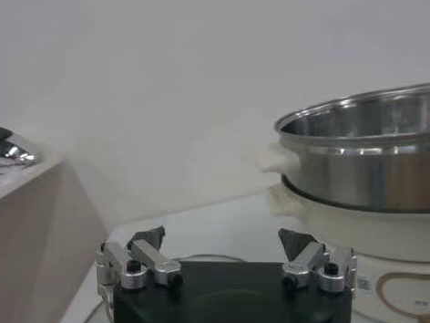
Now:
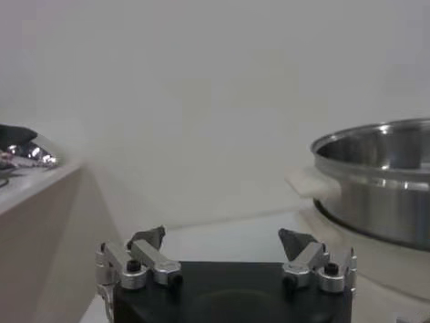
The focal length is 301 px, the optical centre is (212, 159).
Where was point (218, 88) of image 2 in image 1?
[190, 74]
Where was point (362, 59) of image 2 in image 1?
[329, 37]
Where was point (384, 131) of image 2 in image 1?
[346, 105]
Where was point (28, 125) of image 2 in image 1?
[3, 124]
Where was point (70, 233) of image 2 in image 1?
[56, 228]
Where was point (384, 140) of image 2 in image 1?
[345, 113]
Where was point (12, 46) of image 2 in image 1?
out of view
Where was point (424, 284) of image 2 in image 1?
[378, 243]
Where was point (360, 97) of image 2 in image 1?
[329, 74]
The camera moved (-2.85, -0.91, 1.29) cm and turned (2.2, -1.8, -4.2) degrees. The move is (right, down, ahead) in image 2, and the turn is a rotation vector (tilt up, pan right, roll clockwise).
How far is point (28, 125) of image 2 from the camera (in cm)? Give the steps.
Same point in image 1: (3, 124)
Lens distortion: small
Without the rotation = (3, 124) rotated by (-2.2, 1.8, 4.2) degrees = (20, 122)
Disparity in x = 20 − 28 = -8 px, too small to triangulate
Depth by eye ≈ 69.5 cm
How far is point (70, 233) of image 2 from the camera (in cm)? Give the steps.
Same point in image 1: (56, 228)
Lens distortion: small
Without the rotation = (56, 228) rotated by (-2.2, 1.8, 4.2) degrees = (62, 228)
Disparity in x = 62 − 70 = -8 px, too small to triangulate
Depth by eye ≈ 75.6 cm
